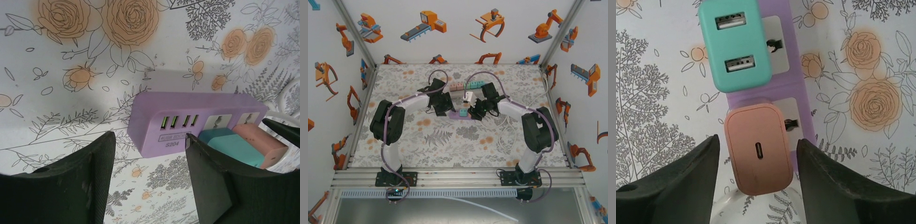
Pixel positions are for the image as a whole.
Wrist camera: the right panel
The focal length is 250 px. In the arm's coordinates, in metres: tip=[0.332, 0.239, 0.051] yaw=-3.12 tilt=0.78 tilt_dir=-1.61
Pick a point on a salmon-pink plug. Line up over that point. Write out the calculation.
Salmon-pink plug: at (757, 151)
Where the gripper would land: (757, 143)
Error right in the picture ~ -0.002 m
Error up in the picture ~ 0.004 m
Picture right, in the arm's axes = (cos(yaw), sin(yaw)) = (cos(-3.12), sin(-3.12)) = (-1.000, -0.022)
Picture up, in the arm's axes = (-sin(yaw), cos(yaw)) = (0.022, -1.000)
Move = error right * picture right + error up * picture up = -0.002 * (-1.000, -0.022) + 0.004 * (0.022, -1.000) = (0.002, -0.004) m
Target = tip + move = (0.332, 0.239) + (0.002, -0.004) = (0.334, 0.235) m
Distance to move = sqrt(0.002**2 + (-0.004)**2) = 0.004 m
Lined up before moving (within 0.02 m)? 0.004 < 0.02, so yes
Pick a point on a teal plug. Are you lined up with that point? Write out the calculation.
Teal plug: at (737, 41)
Where the gripper would land: (757, 143)
Error right in the picture ~ -0.010 m
Error up in the picture ~ 0.052 m
Picture right, in the arm's axes = (cos(yaw), sin(yaw)) = (cos(-3.12), sin(-3.12)) = (-1.000, -0.022)
Picture up, in the arm's axes = (-sin(yaw), cos(yaw)) = (0.022, -1.000)
Move = error right * picture right + error up * picture up = -0.010 * (-1.000, -0.022) + 0.052 * (0.022, -1.000) = (0.011, -0.052) m
Target = tip + move = (0.332, 0.239) + (0.011, -0.052) = (0.343, 0.187) m
Distance to move = sqrt(0.011**2 + (-0.052)**2) = 0.053 m
Lined up (within 0.02 m)? 0.053 >= 0.02, so no
